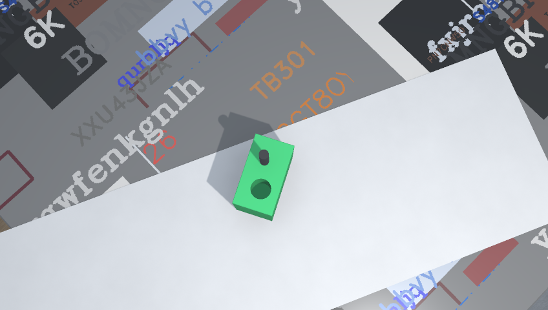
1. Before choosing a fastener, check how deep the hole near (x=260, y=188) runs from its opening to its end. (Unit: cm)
3.5
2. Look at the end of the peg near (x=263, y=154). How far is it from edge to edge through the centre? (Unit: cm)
1.0
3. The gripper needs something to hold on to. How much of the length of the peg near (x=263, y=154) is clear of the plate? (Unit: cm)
3.7
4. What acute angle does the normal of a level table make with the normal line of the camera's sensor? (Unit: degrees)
10
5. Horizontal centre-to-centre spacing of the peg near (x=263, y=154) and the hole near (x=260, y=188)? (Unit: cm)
2.8
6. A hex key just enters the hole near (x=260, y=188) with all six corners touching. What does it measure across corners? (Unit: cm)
2.1
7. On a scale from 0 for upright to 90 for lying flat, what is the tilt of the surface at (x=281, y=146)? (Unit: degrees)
90
